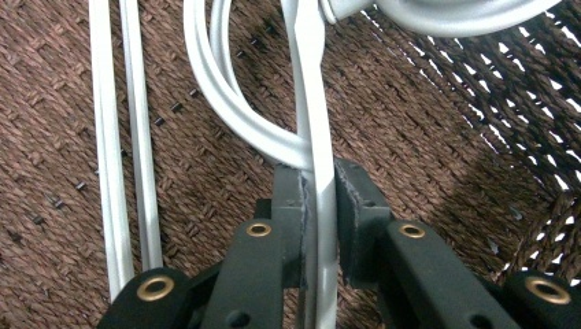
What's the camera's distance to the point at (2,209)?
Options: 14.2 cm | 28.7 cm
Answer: 14.2 cm
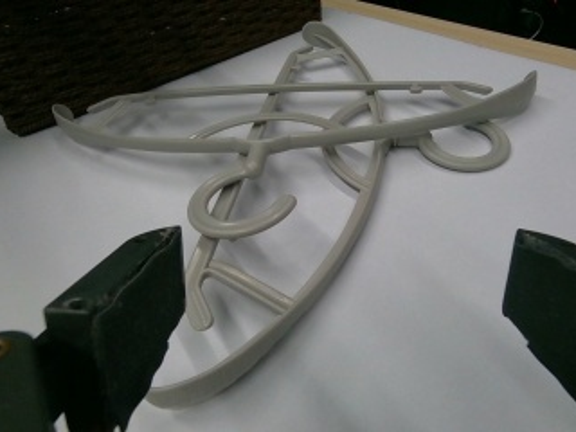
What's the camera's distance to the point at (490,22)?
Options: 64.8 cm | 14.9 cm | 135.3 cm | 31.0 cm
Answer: 135.3 cm
